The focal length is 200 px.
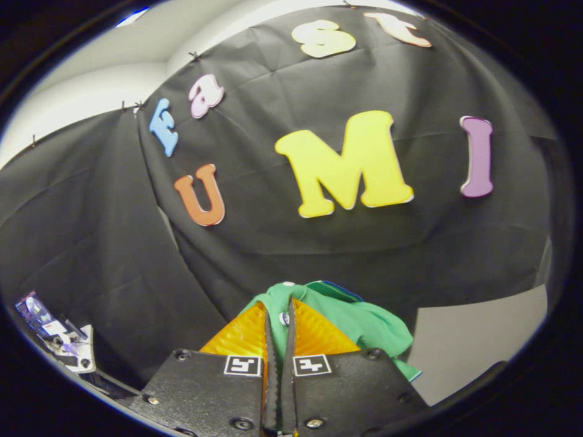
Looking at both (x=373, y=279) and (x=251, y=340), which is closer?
(x=251, y=340)

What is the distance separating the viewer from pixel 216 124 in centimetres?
67.4

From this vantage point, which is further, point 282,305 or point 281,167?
point 281,167

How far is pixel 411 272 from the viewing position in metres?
0.625

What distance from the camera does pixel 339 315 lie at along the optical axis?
0.423 ft

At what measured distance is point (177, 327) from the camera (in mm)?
889

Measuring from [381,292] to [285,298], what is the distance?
29.62 inches

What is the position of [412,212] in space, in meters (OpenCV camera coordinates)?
(0.375, -0.024, 0.533)

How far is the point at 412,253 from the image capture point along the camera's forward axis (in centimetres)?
59.3

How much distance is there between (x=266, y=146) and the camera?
0.631m

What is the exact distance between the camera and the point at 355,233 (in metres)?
0.643

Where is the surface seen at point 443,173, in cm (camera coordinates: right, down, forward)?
(44.6, -15.1, 43.7)

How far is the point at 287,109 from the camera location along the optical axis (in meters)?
0.543

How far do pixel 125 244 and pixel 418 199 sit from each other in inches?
52.72

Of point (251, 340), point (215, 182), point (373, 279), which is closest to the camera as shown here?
point (251, 340)

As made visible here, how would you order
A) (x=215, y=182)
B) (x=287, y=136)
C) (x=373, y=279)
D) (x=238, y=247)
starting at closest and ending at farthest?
(x=287, y=136) → (x=373, y=279) → (x=215, y=182) → (x=238, y=247)

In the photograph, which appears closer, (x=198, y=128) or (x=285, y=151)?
(x=285, y=151)

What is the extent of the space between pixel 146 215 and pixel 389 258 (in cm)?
123.0

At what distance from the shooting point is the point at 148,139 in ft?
2.892

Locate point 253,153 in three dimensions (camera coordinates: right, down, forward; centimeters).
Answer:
(-13.3, -26.4, 66.2)

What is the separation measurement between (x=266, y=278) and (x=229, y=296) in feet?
1.323

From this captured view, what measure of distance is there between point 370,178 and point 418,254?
356 mm

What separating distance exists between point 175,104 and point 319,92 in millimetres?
729
